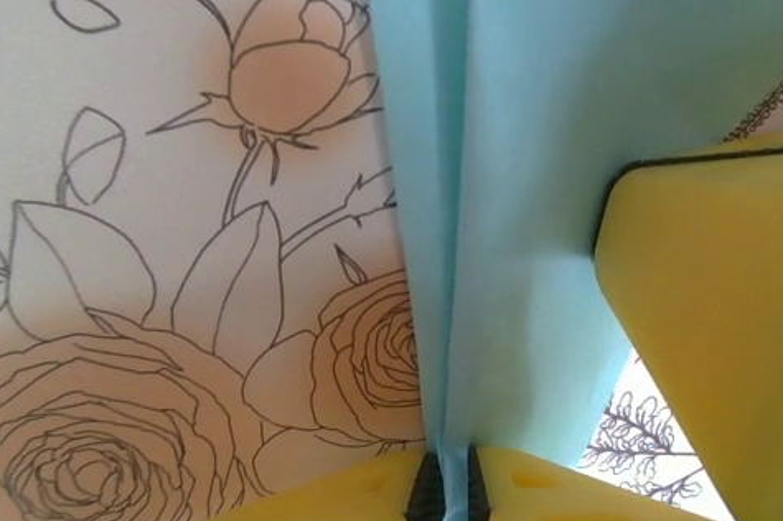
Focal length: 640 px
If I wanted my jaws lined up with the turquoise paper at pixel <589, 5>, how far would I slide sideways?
Right: 16 mm
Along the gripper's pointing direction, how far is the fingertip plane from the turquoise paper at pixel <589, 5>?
9 mm
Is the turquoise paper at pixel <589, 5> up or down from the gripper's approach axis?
Up
